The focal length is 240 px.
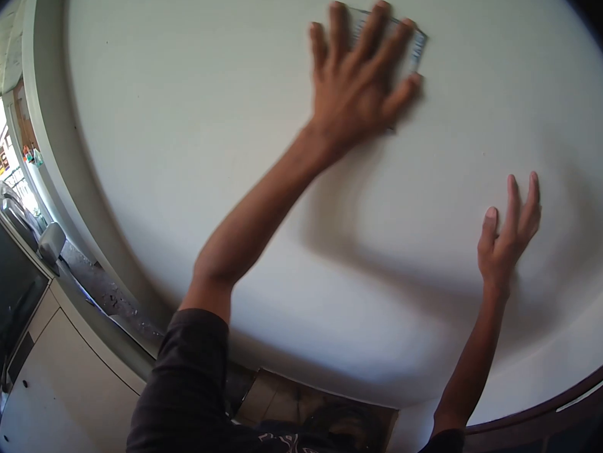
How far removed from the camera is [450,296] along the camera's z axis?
352 mm

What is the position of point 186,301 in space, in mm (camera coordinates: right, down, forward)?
(-141, 93, 256)

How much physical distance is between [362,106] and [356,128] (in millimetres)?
25

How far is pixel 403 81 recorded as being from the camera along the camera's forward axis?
0.20 metres

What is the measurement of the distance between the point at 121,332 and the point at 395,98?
1.35 metres

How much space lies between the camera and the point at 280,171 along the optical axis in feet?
0.86

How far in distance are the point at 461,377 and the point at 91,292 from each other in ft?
10.63

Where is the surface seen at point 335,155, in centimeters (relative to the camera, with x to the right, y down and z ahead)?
(3.8, -7.7, 24.7)

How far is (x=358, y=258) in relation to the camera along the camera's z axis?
387 millimetres

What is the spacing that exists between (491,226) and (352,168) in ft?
0.70

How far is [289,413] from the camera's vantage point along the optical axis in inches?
45.10

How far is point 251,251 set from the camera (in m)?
0.29

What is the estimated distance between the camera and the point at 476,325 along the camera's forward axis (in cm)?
27.2

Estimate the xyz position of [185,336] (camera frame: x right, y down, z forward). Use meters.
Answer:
(-0.121, 0.116, 0.206)

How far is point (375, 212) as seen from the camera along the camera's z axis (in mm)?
326

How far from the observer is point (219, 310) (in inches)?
10.03
